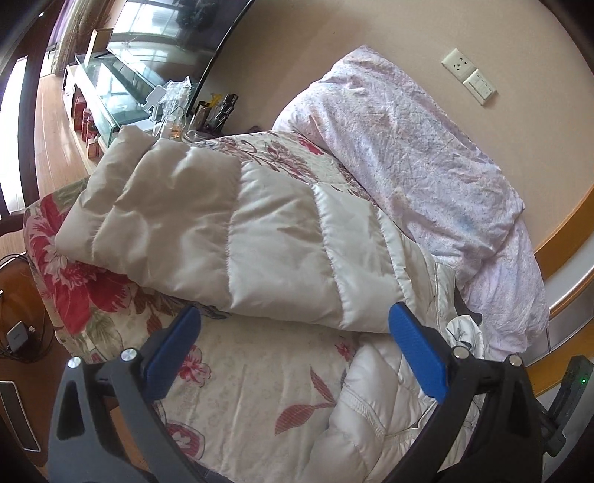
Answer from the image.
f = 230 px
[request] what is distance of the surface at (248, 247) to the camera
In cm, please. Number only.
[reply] 17.1
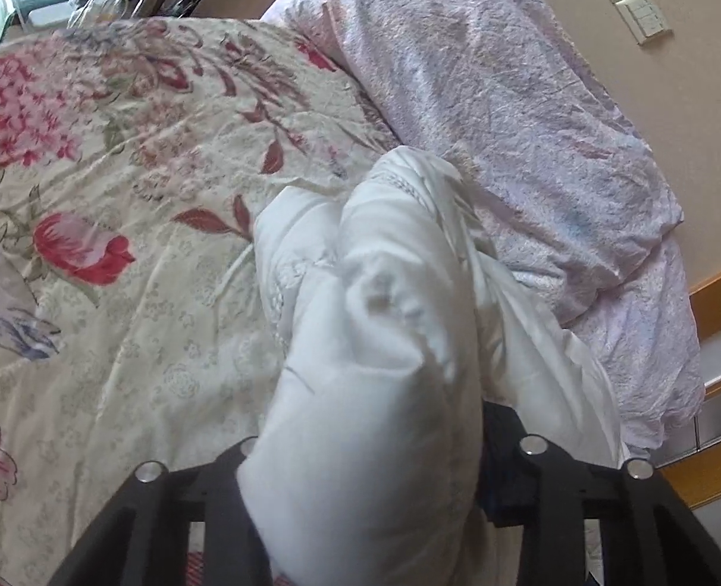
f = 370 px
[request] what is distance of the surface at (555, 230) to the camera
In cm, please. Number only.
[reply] 43.3
